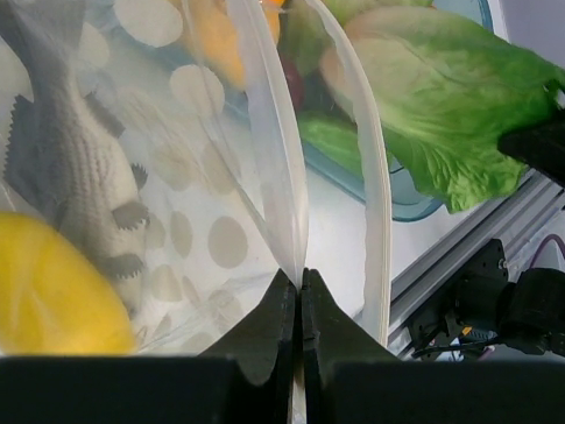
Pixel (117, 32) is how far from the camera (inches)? That's 9.8 in.
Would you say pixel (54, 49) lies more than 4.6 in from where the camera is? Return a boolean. true
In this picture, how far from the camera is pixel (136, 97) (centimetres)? 25.8 cm.
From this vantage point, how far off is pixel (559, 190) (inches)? It's about 27.9 in away.
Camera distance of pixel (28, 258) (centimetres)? About 23.1 cm from the camera.
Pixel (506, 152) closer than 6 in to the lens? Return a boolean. false
